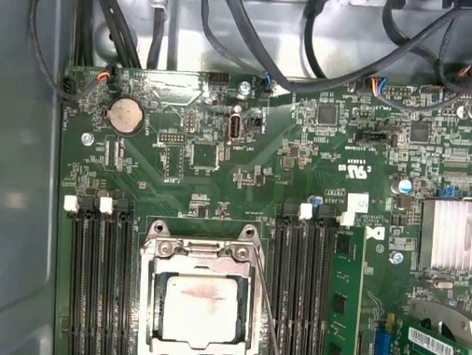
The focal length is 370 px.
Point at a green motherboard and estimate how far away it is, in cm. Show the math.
Position in the image: (222, 158)
Edge pixels: (58, 247), (430, 254)
Span in pixels = sqrt((430 - 58)**2 + (254 - 247)**2) = 372 px
Real span ~ 22.7 cm
Depth = focal length * real span / span in pixels = 370 * 22.7 / 372 = 22.6 cm
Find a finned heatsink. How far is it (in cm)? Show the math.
Position in the image: (458, 237)
Edge pixels: (458, 201), (458, 270)
Span in pixels = 270 - 201 = 69 px
Real span ~ 4.2 cm
Depth = focal length * real span / span in pixels = 370 * 4.2 / 69 = 22.5 cm
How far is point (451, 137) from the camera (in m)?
0.227
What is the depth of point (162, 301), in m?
0.226
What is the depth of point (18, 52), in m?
0.175
